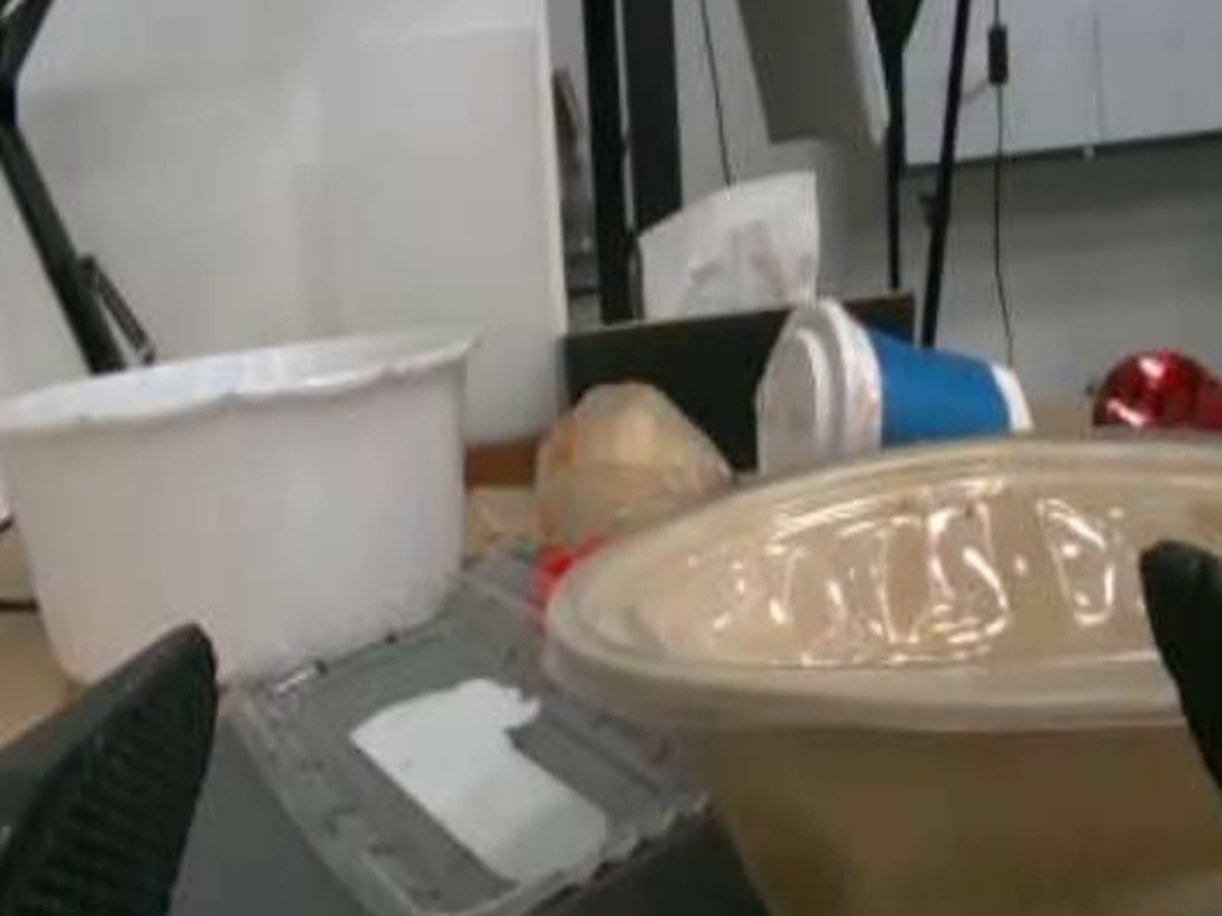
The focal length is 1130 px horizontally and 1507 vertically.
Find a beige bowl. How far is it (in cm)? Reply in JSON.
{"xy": [935, 804], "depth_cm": 20.8}
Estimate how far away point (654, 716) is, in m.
0.212
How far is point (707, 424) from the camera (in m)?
0.723
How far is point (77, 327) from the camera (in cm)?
69.2
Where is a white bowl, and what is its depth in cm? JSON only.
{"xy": [268, 498], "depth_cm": 44.1}
